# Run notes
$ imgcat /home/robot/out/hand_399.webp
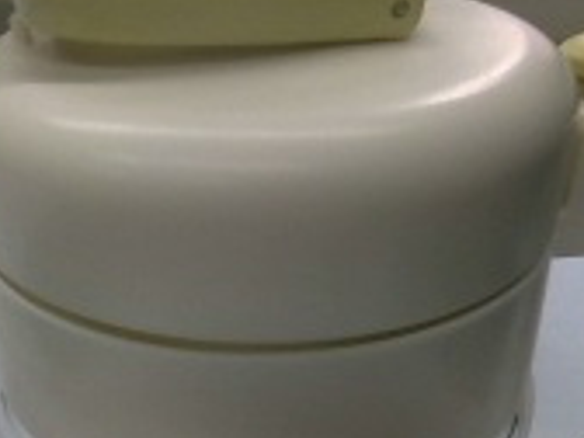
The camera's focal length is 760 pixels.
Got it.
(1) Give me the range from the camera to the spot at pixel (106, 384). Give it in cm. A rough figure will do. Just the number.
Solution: 8
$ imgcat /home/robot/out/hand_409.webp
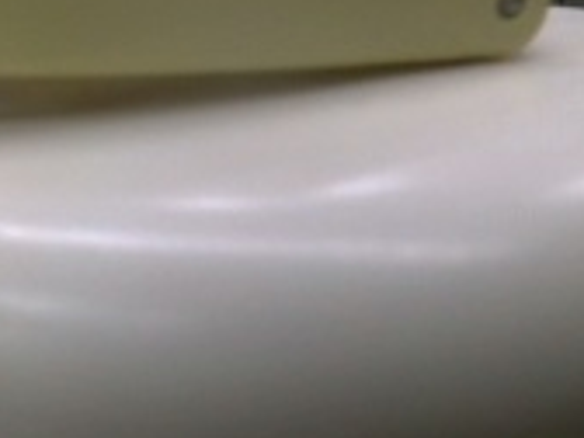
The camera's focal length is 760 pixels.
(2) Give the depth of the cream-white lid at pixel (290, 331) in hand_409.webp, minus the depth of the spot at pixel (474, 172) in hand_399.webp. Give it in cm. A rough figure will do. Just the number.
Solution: -4
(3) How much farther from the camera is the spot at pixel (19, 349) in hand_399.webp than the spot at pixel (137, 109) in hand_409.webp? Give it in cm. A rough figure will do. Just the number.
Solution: 3
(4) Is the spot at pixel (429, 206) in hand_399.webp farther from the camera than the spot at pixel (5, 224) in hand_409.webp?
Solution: yes
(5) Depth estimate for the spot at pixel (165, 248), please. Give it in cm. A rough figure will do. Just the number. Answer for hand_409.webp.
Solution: 5
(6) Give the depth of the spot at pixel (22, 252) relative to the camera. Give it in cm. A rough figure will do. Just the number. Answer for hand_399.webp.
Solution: 8
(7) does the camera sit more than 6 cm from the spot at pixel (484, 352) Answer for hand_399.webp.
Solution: yes
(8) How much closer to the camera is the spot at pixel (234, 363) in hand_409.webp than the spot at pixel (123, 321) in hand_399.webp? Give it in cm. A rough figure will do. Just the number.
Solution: 3
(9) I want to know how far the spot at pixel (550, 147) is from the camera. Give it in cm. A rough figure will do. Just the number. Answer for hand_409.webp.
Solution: 6
